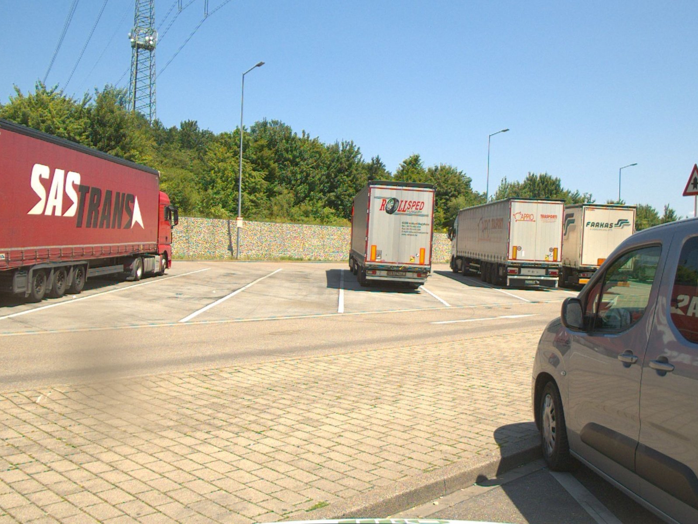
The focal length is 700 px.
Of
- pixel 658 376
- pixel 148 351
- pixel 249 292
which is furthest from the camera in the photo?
pixel 249 292

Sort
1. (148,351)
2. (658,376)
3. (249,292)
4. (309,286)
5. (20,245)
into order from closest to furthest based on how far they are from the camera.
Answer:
1. (658,376)
2. (148,351)
3. (20,245)
4. (249,292)
5. (309,286)

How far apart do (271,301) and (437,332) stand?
823 centimetres

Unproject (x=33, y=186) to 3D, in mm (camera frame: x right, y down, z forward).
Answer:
(-7525, -1725, 16881)

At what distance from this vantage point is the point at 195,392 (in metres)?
7.02

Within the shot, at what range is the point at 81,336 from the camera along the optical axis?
12.6 m

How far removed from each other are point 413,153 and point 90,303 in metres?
54.8

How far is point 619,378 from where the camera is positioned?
4.14 metres

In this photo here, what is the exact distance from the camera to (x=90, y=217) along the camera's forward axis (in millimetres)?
20606

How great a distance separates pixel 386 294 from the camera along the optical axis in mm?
26018

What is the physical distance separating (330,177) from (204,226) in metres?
16.3

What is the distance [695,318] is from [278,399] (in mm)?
4241

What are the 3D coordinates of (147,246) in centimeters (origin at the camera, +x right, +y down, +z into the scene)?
(-763, -56, 2672)

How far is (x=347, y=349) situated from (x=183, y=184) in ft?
133

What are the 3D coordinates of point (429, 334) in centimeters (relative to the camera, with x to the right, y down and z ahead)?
(154, 133, 1353)

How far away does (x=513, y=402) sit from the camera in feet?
23.1

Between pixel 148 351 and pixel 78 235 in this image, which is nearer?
pixel 148 351

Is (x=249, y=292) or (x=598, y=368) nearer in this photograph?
(x=598, y=368)

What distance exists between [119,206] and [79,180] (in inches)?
146

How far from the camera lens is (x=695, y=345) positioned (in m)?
3.40

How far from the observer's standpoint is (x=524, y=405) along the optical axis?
22.6ft

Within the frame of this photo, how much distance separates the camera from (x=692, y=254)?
3573 millimetres

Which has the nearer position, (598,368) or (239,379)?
(598,368)
